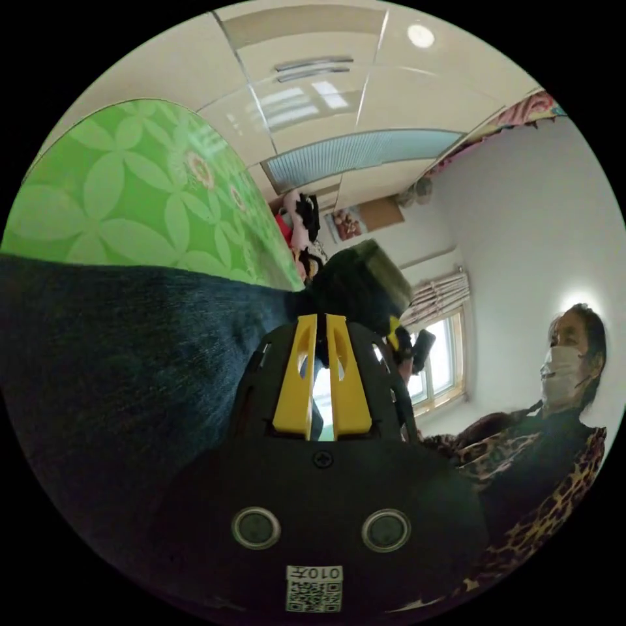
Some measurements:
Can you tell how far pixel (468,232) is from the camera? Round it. 220 cm
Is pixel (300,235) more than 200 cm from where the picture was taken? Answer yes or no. no
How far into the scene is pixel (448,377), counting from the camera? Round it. 343 cm
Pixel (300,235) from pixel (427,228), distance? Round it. 258 cm
